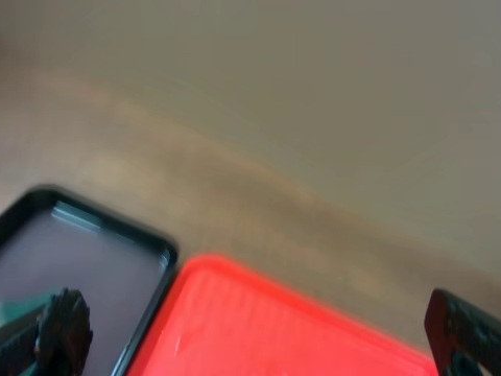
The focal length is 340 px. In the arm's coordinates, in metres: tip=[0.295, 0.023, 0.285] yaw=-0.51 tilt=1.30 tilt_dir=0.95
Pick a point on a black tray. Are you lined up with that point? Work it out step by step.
Black tray: pixel (60, 243)
Where the gripper would land if lowered vertically: below the image
Gap right in the image ≈ -0.124 m
Gap up in the image ≈ 0.189 m
Image right, in the arm's axes = (cos(yaw), sin(yaw)) = (cos(-0.51), sin(-0.51)) = (0.873, -0.488)
Image up, in the arm's axes = (-sin(yaw), cos(yaw)) = (0.488, 0.873)
Move = gap right × image right + gap up × image up = -0.124 × (0.873, -0.488) + 0.189 × (0.488, 0.873) = (-0.016, 0.226) m
New position = tip + move = (0.295, 0.023) + (-0.016, 0.226) = (0.279, 0.249) m
Distance to move = √((-0.016)² + 0.226²) = 0.227 m
Lined up (within 0.02 m)? 0.227 ≥ 0.02, so no
